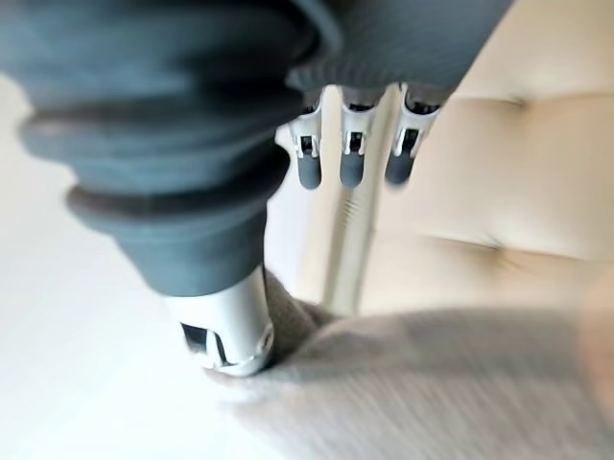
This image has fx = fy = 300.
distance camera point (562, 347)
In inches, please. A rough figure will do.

~4 in

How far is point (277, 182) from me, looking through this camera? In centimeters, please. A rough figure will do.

~7 cm

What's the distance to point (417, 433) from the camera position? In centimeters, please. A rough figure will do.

~10 cm

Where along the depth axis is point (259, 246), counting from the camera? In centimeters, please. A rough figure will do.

~8 cm

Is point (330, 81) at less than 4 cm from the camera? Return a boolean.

False

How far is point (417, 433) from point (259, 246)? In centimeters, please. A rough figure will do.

~8 cm

